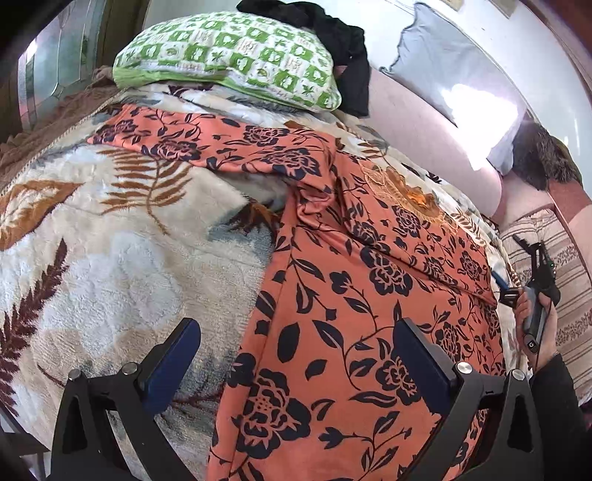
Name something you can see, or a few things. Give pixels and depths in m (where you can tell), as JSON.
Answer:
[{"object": "striped fabric", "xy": [555, 259]}, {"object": "green-and-white patterned pillow", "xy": [229, 56]}, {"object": "cream leaf-print blanket", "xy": [111, 252], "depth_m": 0.141}, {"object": "grey cushion", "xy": [437, 59]}]

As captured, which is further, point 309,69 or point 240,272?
point 309,69

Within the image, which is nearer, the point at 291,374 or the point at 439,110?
the point at 291,374

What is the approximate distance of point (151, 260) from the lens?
153 millimetres

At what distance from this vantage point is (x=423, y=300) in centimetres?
24.5

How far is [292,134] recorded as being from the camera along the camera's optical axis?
11.87 inches

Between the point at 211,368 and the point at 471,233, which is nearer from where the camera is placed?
the point at 211,368

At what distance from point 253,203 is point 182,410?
0.653 ft

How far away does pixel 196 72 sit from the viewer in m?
0.295

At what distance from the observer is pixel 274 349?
15.7 cm

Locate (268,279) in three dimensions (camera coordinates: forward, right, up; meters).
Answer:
(0.185, -0.022, -0.021)

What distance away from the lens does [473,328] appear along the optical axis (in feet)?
0.904

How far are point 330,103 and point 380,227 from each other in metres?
0.288

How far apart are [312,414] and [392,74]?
812mm

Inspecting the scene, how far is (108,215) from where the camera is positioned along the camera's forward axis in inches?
6.11

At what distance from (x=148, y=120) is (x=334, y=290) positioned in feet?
1.191

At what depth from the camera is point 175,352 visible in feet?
0.261

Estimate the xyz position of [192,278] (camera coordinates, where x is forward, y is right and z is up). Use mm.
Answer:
(167, -81, -19)
